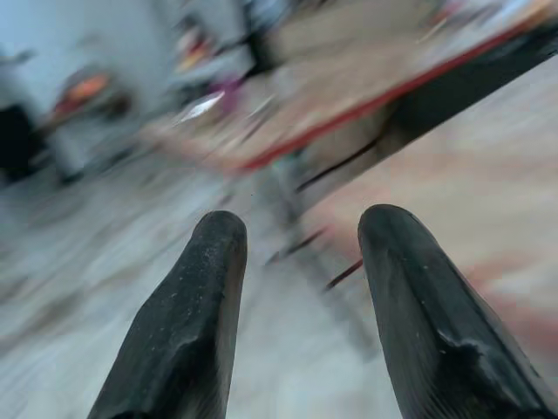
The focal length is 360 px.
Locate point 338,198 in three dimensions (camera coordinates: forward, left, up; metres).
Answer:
(0.322, -0.052, 0.009)

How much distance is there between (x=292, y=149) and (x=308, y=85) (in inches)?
13.17

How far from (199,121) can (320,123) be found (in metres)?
0.343

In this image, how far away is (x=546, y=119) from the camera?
352 millimetres

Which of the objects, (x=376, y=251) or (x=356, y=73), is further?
(x=356, y=73)

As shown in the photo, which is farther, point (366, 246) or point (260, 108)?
point (260, 108)

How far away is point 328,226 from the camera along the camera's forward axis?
0.946 ft

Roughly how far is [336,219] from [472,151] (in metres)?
0.154

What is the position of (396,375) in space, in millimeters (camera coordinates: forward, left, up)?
(78, -26, -37)

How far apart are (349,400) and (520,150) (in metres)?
0.807

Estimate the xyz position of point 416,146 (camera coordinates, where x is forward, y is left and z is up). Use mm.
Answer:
(378, -145, 67)

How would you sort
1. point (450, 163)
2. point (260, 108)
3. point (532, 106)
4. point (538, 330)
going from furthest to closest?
1. point (260, 108)
2. point (532, 106)
3. point (450, 163)
4. point (538, 330)

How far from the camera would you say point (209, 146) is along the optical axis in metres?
0.616

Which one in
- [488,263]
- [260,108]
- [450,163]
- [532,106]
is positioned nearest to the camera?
[488,263]

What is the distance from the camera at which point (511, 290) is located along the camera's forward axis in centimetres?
18.4

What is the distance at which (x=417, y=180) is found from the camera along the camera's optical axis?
0.312m

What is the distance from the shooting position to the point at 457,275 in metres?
0.069

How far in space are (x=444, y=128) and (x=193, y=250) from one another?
1.297 ft

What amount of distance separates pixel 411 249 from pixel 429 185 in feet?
0.800

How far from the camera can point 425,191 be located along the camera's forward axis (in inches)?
11.47

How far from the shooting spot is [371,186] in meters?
0.324

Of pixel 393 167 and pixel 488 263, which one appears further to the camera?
pixel 393 167

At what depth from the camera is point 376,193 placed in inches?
12.25
